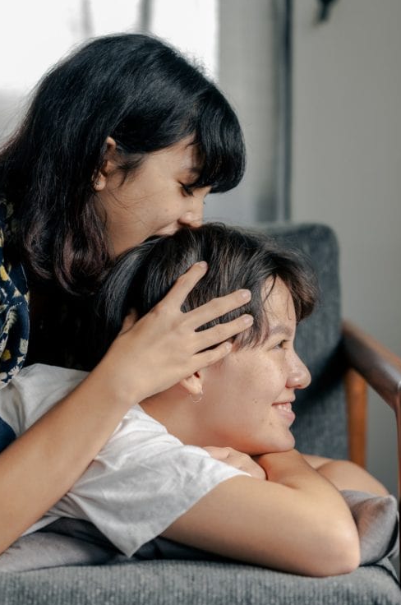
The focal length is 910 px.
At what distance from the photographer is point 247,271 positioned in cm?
108

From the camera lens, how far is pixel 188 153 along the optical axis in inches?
45.7

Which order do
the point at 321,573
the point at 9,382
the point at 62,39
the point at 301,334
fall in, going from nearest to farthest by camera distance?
the point at 321,573 → the point at 9,382 → the point at 301,334 → the point at 62,39

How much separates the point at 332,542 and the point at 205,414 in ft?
0.76

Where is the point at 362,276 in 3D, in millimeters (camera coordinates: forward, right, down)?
(1835, 325, -52)

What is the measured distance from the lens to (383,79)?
1816 millimetres

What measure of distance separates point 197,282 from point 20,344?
0.23 m

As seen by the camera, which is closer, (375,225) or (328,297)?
(328,297)

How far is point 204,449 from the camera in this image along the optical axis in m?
1.02

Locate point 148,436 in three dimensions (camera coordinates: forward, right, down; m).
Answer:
(0.98, -0.06, 0.14)

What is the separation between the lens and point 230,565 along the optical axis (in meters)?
0.93

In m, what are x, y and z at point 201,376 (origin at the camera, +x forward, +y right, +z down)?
(1.06, 0.00, 0.09)

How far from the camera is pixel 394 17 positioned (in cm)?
181

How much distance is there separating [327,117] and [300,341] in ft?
1.81

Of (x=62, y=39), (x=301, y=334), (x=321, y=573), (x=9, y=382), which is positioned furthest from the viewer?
(x=62, y=39)

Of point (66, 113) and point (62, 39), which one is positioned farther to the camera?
point (62, 39)

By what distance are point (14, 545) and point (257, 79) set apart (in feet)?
3.65

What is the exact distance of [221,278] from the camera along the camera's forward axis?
107cm

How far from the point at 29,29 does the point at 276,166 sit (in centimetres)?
55

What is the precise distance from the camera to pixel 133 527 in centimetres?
92

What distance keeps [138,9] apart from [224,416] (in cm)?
100

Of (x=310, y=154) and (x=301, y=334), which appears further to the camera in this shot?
(x=310, y=154)

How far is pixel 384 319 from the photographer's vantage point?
184cm
